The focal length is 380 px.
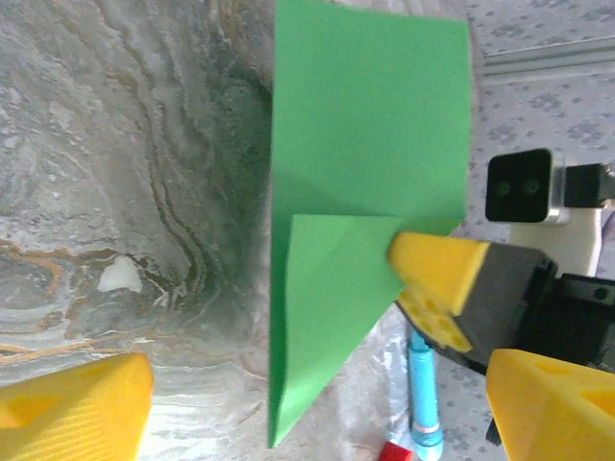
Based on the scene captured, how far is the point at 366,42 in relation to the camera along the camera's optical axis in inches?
6.72

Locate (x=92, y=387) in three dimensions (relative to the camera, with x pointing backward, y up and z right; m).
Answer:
(-0.072, -0.030, -0.042)

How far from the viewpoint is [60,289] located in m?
0.160

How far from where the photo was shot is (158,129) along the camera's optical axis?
0.188 meters

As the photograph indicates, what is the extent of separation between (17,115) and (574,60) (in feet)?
2.576

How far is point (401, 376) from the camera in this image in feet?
1.671

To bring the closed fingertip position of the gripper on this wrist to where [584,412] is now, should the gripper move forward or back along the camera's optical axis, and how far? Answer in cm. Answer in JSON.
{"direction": "back", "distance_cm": 3.2}

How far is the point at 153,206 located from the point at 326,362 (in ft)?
0.377

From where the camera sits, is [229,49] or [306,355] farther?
[229,49]

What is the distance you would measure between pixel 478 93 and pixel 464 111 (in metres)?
0.592

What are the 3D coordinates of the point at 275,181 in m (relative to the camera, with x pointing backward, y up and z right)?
(-0.159, 0.021, -0.015)

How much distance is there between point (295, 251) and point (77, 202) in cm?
9.8

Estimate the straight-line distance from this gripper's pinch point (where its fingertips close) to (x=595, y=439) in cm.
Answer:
5.5

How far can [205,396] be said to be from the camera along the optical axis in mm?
233

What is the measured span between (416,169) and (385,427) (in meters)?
0.423

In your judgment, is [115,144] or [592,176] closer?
[115,144]

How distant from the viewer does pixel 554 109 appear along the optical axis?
0.657m

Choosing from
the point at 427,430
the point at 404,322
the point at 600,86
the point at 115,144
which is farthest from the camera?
the point at 600,86

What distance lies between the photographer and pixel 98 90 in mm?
163

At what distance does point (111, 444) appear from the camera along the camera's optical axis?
7.7cm

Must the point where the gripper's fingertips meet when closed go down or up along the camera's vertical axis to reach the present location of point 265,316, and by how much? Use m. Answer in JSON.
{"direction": "down", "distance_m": 0.026}

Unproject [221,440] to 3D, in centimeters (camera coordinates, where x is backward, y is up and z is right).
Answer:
(-24.9, -13.9, -6.0)

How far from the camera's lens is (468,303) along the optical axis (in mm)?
156

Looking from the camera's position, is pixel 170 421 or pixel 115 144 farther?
pixel 170 421

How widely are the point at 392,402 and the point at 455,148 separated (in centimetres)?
41.2

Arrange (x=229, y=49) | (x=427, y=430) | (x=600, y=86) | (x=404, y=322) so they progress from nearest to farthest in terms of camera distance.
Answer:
(x=229, y=49), (x=404, y=322), (x=427, y=430), (x=600, y=86)

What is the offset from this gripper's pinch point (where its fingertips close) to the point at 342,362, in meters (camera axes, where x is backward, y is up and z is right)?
(-0.066, -0.020, 0.011)
